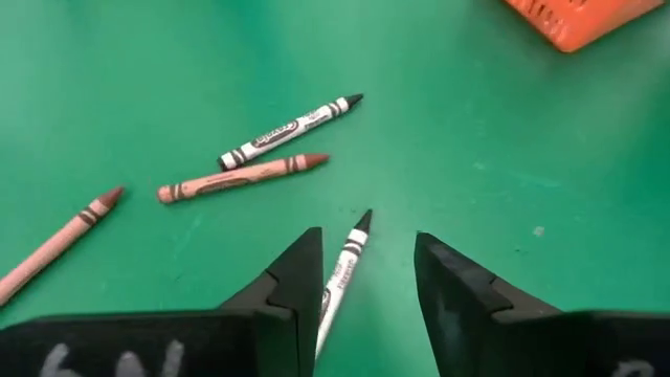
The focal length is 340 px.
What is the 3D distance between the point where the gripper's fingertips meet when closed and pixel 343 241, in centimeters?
6.2

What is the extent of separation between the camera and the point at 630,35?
22.8 centimetres

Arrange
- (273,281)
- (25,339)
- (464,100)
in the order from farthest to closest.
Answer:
(464,100) → (273,281) → (25,339)

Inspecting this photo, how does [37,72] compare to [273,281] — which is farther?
[37,72]

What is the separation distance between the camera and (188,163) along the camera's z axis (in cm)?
18.9

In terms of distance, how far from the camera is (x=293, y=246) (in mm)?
90

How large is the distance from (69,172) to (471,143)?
0.226 metres

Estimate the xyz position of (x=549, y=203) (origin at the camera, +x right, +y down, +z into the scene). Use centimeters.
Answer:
(11.2, 0.7, 17.6)

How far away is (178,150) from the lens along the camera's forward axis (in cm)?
19.3

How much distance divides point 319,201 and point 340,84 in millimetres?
80

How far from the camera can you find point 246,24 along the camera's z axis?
234mm

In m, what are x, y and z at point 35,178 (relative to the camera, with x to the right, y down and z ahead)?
(-0.167, -0.006, 0.186)

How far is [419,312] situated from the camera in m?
0.156

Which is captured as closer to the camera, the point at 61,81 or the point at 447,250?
the point at 447,250

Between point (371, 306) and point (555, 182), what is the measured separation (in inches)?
4.71

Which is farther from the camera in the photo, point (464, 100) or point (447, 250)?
point (464, 100)

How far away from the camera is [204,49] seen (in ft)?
0.736

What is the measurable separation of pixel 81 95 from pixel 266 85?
0.116m

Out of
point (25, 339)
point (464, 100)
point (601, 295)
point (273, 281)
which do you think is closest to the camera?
point (25, 339)

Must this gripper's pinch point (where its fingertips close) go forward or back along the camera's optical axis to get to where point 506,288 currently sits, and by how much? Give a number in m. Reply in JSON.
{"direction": "back", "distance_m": 0.040}

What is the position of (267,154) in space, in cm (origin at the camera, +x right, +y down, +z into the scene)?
(-3.8, -2.0, 19.1)

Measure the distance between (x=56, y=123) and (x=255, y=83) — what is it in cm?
12.1

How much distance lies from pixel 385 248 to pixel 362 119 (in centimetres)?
7.8

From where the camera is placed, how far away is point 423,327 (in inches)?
6.02

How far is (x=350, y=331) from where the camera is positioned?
153 mm

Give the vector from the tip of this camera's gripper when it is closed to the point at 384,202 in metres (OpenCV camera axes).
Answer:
(0.015, -0.012, 0.069)

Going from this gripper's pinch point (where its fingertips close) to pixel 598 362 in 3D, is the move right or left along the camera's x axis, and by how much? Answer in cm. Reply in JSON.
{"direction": "right", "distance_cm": 2.1}
